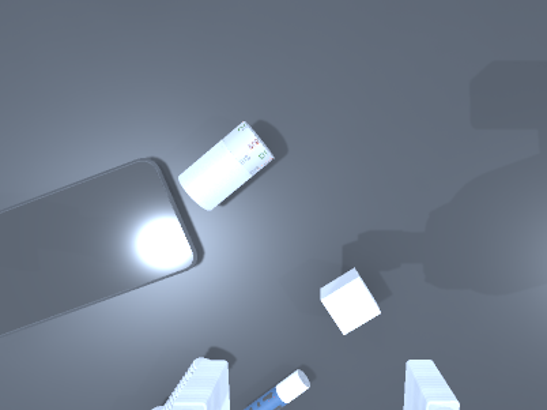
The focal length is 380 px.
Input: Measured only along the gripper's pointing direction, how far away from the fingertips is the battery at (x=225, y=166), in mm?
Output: Still 97 mm.
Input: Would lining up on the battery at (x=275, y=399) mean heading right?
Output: No
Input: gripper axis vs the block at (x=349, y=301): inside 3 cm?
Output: Yes
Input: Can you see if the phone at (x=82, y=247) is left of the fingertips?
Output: Yes
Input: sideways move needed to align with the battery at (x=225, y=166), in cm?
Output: Best guess: 5.1 cm to the left.
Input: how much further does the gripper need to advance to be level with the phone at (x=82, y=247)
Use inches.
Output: Estimated 4.5 in.
